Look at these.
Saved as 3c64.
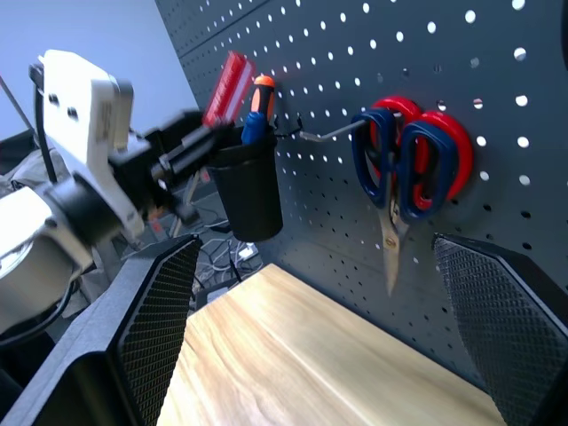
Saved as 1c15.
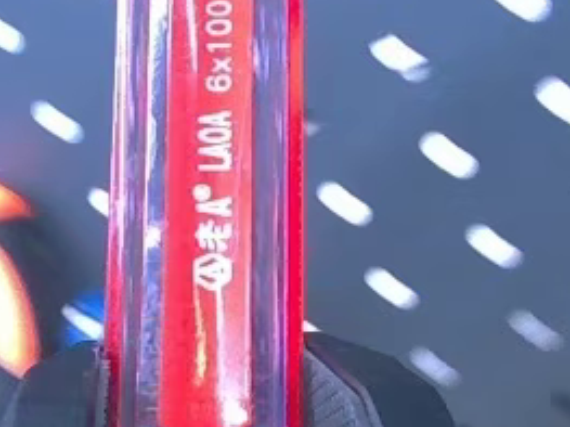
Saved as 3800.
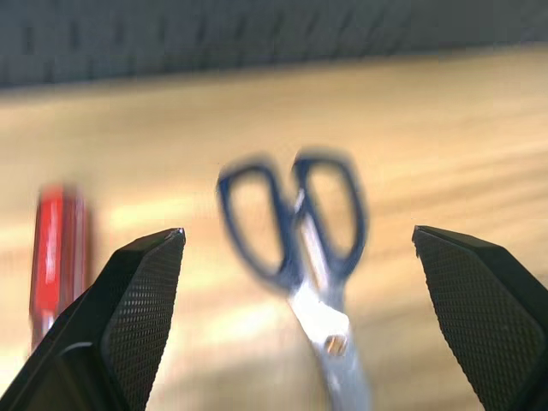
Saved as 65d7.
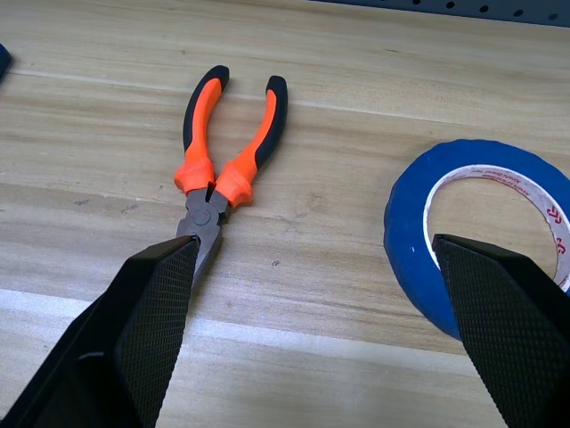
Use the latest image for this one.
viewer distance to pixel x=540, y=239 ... 0.201 metres
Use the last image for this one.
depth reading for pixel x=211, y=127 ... 0.219 metres
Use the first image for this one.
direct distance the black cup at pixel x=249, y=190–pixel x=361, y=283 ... 0.187 metres
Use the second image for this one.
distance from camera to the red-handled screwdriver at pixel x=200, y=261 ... 0.092 metres
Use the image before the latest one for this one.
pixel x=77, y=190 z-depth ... 0.188 metres
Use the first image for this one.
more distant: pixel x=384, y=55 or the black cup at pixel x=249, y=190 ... The black cup at pixel x=249, y=190
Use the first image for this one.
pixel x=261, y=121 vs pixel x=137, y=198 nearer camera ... Pixel x=137, y=198
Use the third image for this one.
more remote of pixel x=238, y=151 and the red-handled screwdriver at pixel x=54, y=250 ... Pixel x=238, y=151
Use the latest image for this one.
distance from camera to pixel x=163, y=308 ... 0.075 metres
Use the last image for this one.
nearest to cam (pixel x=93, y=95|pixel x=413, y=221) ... Pixel x=413, y=221
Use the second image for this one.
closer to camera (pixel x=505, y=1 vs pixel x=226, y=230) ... Pixel x=226, y=230
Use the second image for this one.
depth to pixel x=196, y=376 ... 0.089 metres
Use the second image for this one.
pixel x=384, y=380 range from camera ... 0.085 metres
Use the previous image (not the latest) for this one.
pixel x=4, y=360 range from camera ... 0.150 metres
